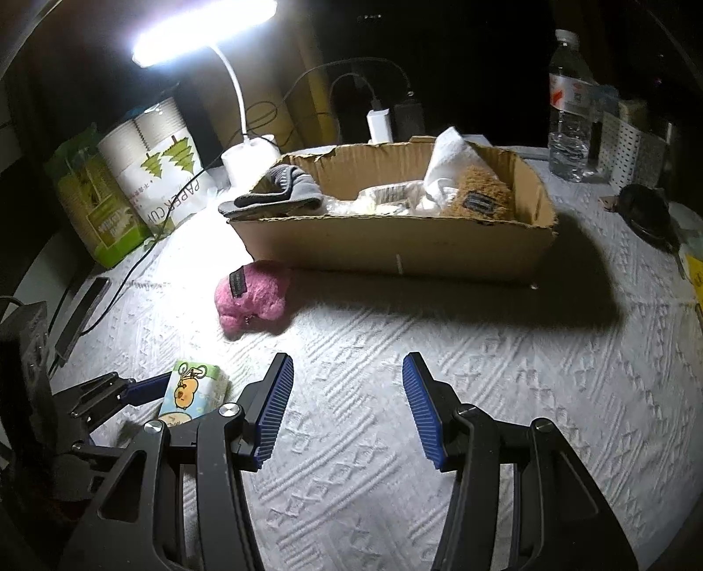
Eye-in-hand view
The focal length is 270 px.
lens-to-point at (x=304, y=274) distance	0.248 m
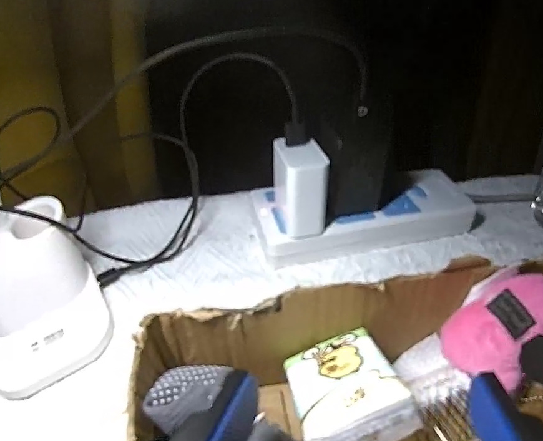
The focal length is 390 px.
lens-to-point at (x=231, y=64) distance	0.426 m
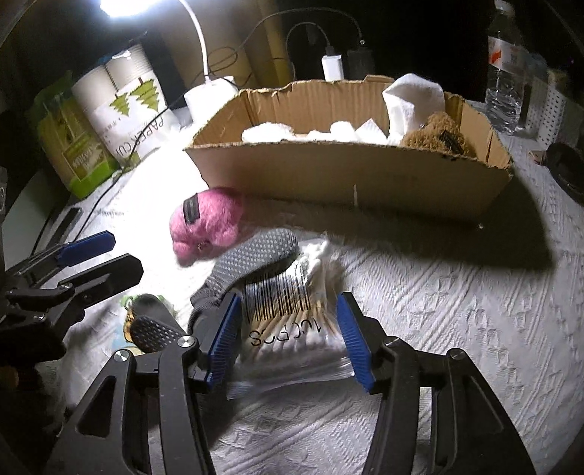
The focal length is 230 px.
lens-to-point at (x=112, y=108) distance	0.248 m
